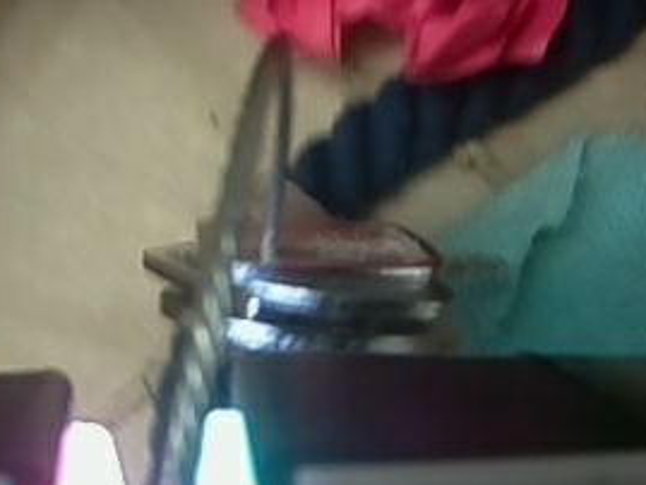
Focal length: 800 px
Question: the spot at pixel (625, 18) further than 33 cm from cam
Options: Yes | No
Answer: No

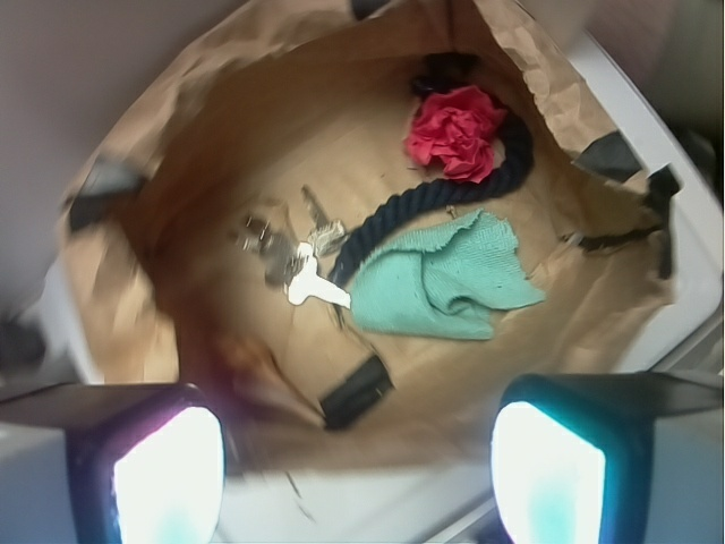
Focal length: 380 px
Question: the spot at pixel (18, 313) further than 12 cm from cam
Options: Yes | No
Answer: Yes

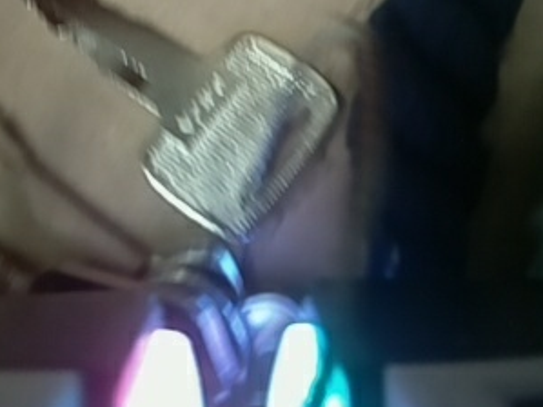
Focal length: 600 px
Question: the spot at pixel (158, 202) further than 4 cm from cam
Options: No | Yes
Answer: Yes

